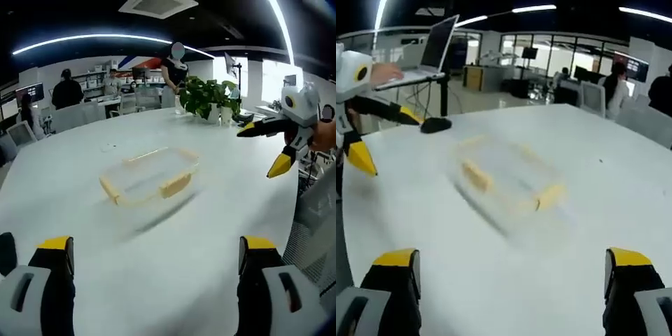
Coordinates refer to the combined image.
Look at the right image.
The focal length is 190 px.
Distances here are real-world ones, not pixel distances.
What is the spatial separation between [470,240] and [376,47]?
589.9 centimetres

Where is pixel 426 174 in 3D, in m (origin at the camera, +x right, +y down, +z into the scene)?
(-0.154, 0.013, 0.353)

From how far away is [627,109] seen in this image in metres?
1.145

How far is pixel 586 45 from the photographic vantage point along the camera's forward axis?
4.256 meters

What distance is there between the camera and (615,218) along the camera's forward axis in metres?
0.294

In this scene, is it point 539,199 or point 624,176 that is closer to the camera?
point 539,199

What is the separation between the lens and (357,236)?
20.1 centimetres

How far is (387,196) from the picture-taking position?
283 mm

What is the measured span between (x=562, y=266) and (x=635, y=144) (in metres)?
0.715

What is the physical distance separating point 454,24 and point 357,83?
528 mm

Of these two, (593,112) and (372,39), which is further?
(372,39)

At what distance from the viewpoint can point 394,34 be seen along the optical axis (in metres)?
3.572

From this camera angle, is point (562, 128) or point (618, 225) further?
point (562, 128)

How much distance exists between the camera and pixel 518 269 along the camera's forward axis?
209 millimetres

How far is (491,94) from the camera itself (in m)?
4.552

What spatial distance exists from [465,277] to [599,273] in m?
0.173

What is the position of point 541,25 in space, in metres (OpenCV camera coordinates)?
(1.093, -4.305, 4.422)
